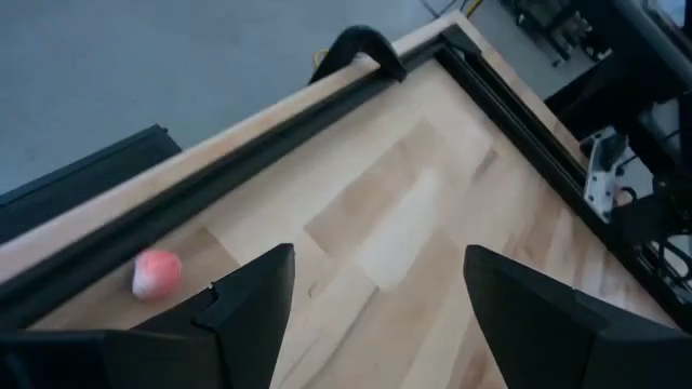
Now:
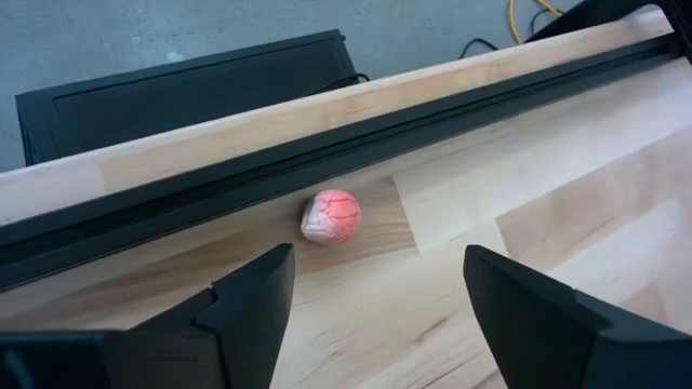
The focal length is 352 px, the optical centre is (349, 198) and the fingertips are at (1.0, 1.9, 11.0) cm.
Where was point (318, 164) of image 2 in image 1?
[130, 237]
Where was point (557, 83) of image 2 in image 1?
[311, 120]
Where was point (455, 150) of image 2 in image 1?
[252, 190]
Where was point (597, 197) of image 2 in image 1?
[375, 184]
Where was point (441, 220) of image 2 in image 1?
[258, 244]
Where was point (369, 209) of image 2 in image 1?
[192, 257]
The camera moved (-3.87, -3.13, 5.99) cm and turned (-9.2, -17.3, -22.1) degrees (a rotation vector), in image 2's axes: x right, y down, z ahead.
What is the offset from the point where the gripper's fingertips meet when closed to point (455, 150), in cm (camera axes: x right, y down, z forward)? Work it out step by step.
In image 1: (252, 190)
Lens distortion: small
Corrected for the turn = (252, 190) rotated by (9.2, 17.3, 22.1) degrees = (378, 119)
Parallax in x = 378 − 455 = -77 px
Pixels from centre = 378 − 349 = 29 px
Depth = (focal length × move right − pixels from centre × move ahead) ÷ parallax = (352 × (-3.87) − 29 × 5.99) ÷ (-77) = (-1362.24 − 173.71) ÷ (-77) = -1535.95 ÷ (-77) = 19.9 cm
Right of the camera = (x − centre x) × depth ÷ focal length = (455 − 349) × 19.9 ÷ 352 = 6.0 cm
Down from the camera = (y − centre y) × depth ÷ focal length = (150 − 198) × 19.9 ÷ 352 = -2.7 cm
From the fingertips = (right, down, depth) − fingertips = (6.0, -2.7, 19.9) − (1.0, 1.9, 11.0) = (5.0, -4.6, 8.9) cm
Between the fingers? no
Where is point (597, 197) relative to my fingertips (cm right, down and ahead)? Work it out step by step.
In image 1: (375, 184)
Lens distortion: small
Corrected for the turn = (375, 184) rotated by (9.2, 17.3, 22.1) degrees = (502, 158)
Parallax in x = 502 − 597 = -95 px
Pixels from centre = 502 − 349 = 153 px
Depth = (focal length × move right − pixels from centre × move ahead) ÷ parallax = (352 × (-3.87) − 153 × 5.99) ÷ (-95) = (-1362.24 − 916.47) ÷ (-95) = -2278.71 ÷ (-95) = 24.0 cm
Right of the camera ≈ 17.2 cm
Down from the camera ≈ -0.1 cm
From the fingertips = (right, down, depth) − fingertips = (17.2, -0.1, 24.0) − (1.0, 1.9, 11.0) = (16.2, -2.0, 13.0) cm
Between the fingers? no
